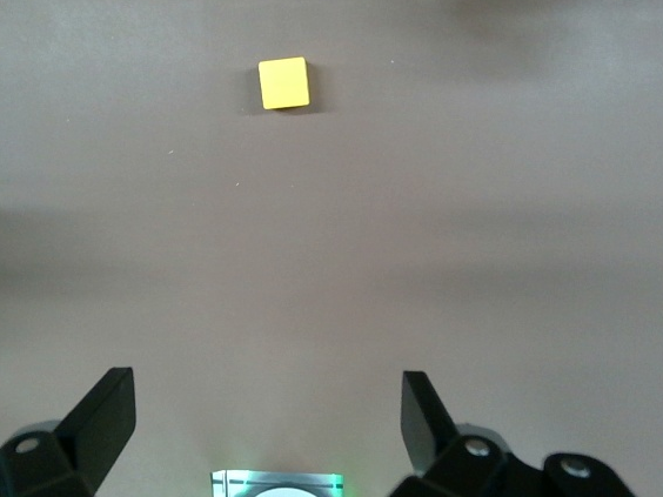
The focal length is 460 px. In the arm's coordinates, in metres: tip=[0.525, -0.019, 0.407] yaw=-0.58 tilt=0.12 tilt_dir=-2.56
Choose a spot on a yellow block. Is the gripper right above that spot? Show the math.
Yellow block: pixel (285, 74)
Where the gripper would land: (305, 191)
Offset right in the image ≈ -0.019 m
Offset up in the image ≈ 0.135 m
Image right, in the arm's axes = (cos(yaw), sin(yaw)) = (cos(-0.58), sin(-0.58)) = (0.836, -0.548)
Image up, in the arm's axes = (-sin(yaw), cos(yaw)) = (0.548, 0.836)
Move = offset right · image right + offset up · image up = -0.019 · (0.836, -0.548) + 0.135 · (0.548, 0.836) = (0.058, 0.123) m
Target = tip + move = (0.525, -0.019) + (0.058, 0.123) = (0.583, 0.104) m
Length of the move = √(0.058² + 0.123²) = 0.136 m
Lined up (within 0.02 m)? 0.136 ≥ 0.02, so no
